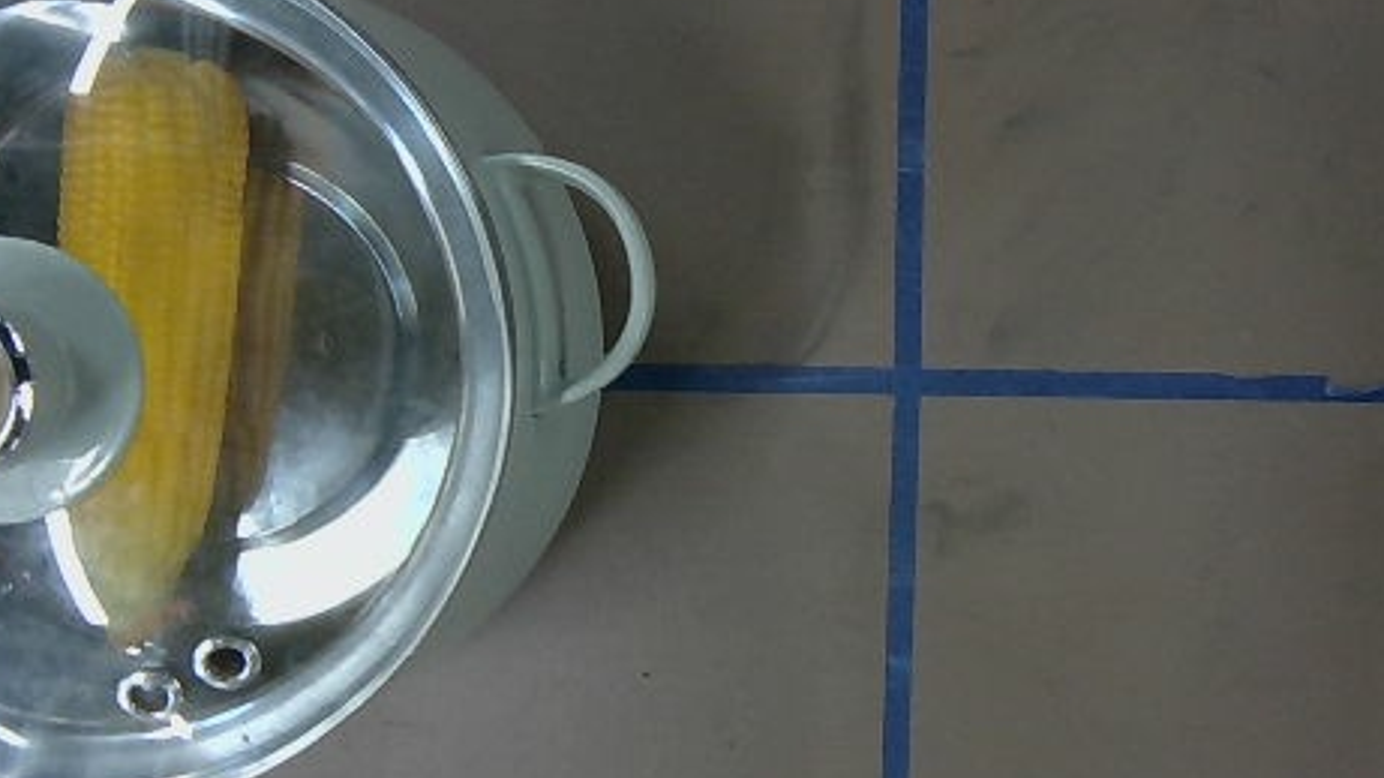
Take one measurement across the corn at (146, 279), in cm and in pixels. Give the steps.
Actual size ≈ 16.9 cm
Opposite edges: (123, 644), (161, 53)
Size in the image = √((161 − 123)² + (644 − 53)²) = 592 px
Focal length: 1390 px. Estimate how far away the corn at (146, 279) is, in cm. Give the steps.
Depth = focal length × actual size / size in the image = 1390 × 16.9 / 592 = 39.7 cm
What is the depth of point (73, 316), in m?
0.329
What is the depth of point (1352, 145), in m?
0.503
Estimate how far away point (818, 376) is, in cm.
50.2
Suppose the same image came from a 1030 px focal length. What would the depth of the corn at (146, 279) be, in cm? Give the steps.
Depth = focal length × actual size / size in the image = 1030 × 16.9 / 592 = 29.4 cm
